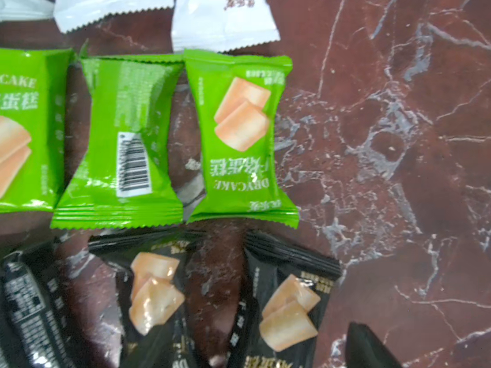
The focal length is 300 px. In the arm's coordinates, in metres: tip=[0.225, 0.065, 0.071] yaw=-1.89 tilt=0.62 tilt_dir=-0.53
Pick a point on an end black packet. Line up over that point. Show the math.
End black packet: at (282, 331)
Going straight down, the gripper lands at: (244, 295)
Gap right in the image ≈ 0.017 m
Gap up in the image ≈ -0.014 m
Image right, in the arm's axes = (cos(yaw), sin(yaw)) = (cos(-1.89), sin(-1.89)) = (-0.314, -0.949)
Image up, in the arm's axes = (-sin(yaw), cos(yaw)) = (0.949, -0.314)
Move = gap right × image right + gap up × image up = 0.017 × (-0.314, -0.949) + (-0.014) × (0.949, -0.314) = (-0.019, -0.012) m
Goal = tip + move = (0.225, 0.065) + (-0.019, -0.012) = (0.206, 0.053) m
Length of the move = √((-0.019)² + (-0.012)²) = 0.022 m
Already lined up (within 0.02 m)? 0.022 ≥ 0.02, so no
